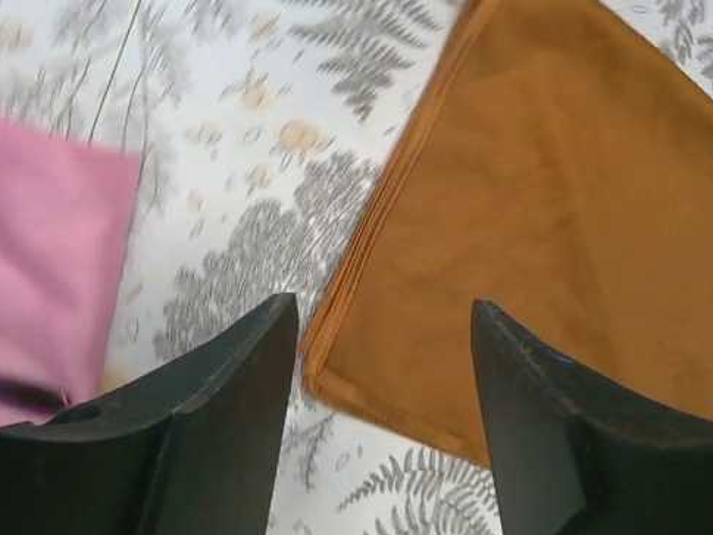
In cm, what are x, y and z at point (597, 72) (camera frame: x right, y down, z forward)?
(13.3, -10.7, 30.5)

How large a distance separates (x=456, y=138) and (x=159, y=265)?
15.2 cm

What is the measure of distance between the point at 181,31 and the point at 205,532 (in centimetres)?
22.5

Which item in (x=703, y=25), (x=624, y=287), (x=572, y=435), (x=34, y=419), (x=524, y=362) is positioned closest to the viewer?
(x=572, y=435)

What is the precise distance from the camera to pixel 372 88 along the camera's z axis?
0.275 m

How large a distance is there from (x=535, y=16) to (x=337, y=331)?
0.194m

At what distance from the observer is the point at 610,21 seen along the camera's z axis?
0.993 feet

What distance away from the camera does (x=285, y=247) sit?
265mm

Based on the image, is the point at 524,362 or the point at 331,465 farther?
the point at 331,465

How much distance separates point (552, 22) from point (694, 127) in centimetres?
11.0

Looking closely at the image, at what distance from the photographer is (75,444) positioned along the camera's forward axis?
4.9 centimetres

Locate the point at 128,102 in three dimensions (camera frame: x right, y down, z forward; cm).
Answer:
(-9.6, -7.0, 24.5)

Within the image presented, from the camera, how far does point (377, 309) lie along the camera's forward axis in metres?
0.276

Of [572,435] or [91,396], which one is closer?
[572,435]

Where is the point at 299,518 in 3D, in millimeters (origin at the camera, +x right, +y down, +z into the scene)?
(-26, 114, 269)

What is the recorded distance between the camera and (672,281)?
322mm

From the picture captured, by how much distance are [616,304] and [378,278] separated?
139 mm

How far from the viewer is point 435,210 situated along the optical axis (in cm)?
28.3

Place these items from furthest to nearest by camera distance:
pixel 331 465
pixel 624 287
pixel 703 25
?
pixel 703 25 → pixel 624 287 → pixel 331 465

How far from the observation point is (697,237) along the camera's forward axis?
0.326 meters

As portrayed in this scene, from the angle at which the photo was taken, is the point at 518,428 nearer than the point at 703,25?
Yes

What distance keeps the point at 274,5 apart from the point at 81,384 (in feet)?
0.602

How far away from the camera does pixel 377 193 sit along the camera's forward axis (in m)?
0.276
